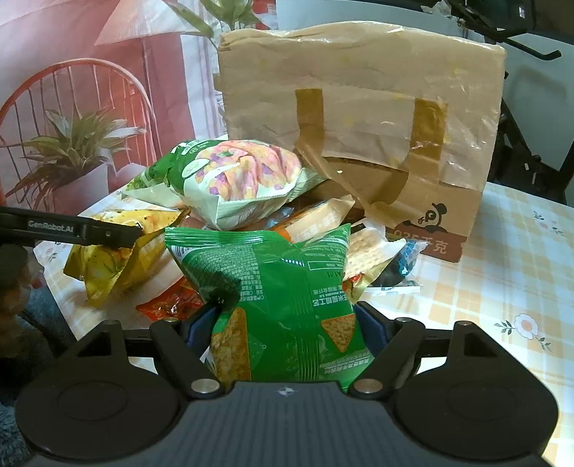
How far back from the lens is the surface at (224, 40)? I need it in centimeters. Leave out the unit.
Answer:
24.2
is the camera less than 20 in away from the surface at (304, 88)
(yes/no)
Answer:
Yes.
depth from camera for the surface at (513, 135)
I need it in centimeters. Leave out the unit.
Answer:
83.6
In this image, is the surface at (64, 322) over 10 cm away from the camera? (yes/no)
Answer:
Yes.
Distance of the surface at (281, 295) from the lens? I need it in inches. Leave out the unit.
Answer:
4.1
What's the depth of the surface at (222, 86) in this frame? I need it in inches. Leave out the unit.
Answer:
11.1
